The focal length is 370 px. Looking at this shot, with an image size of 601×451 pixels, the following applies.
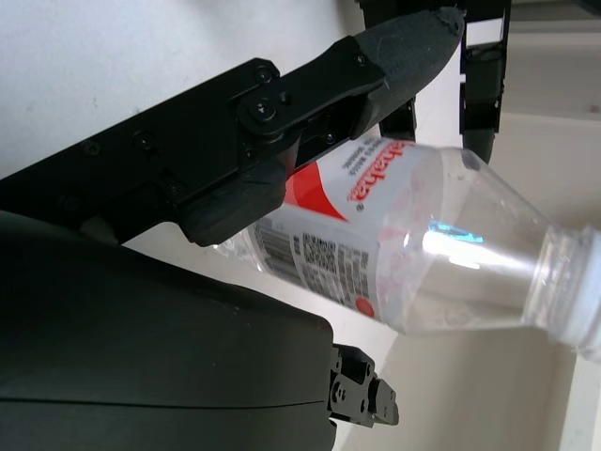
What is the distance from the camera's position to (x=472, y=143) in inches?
8.34

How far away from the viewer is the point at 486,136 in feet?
0.677
